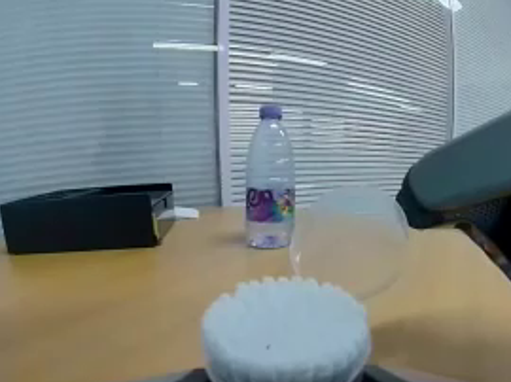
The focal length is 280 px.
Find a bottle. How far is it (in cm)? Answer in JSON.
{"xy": [269, 161], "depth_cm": 37.7}
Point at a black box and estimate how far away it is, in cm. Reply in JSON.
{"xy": [101, 218], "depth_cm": 37.7}
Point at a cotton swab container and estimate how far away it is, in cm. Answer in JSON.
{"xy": [284, 345], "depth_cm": 7.1}
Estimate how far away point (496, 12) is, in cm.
117.4
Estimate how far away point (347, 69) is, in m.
0.92
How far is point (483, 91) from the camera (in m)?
1.23
